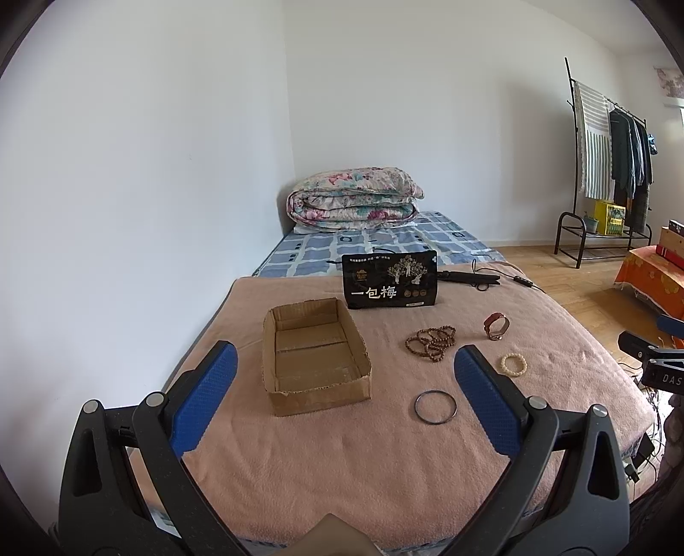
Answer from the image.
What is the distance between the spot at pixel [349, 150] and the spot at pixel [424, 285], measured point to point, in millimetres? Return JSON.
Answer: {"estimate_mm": 1397}
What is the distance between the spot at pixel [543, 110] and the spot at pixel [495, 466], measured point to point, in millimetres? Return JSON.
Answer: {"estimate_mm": 2551}
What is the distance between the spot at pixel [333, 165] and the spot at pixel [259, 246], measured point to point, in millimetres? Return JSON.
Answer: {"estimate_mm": 973}
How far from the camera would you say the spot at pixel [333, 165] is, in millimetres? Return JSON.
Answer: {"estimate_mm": 1762}
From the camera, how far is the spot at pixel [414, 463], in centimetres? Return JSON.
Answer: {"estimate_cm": 27.9}
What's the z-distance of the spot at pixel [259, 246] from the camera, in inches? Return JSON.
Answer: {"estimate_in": 42.8}
